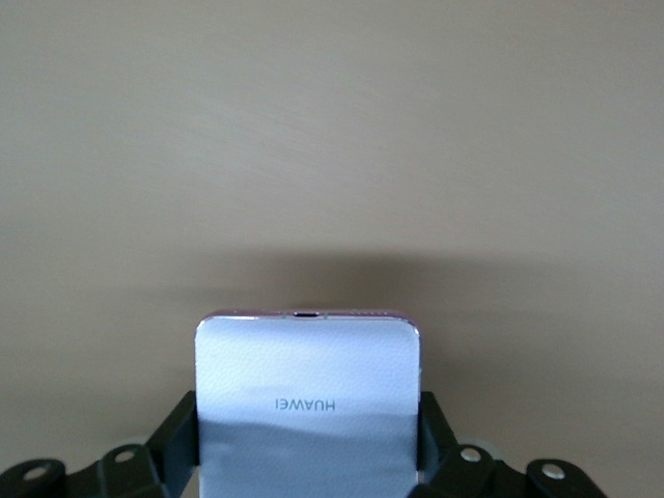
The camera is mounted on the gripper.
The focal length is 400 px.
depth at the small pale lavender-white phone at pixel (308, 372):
12.6cm.
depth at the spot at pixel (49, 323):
21.1cm.
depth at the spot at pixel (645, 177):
20.3cm.
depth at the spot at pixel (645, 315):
21.3cm.
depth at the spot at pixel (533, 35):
19.4cm.
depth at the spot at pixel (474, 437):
22.1cm.
